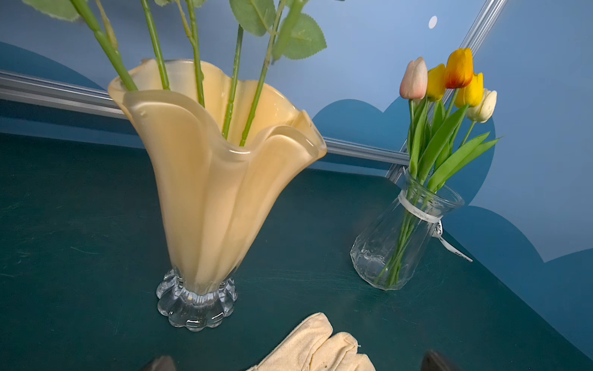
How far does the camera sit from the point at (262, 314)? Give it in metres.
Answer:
0.298 m
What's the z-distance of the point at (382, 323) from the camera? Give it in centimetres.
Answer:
34.9 cm
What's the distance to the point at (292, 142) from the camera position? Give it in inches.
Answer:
6.8 in
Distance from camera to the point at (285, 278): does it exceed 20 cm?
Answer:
Yes
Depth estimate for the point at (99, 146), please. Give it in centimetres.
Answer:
43.3 cm
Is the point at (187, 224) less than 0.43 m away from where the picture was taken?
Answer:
Yes
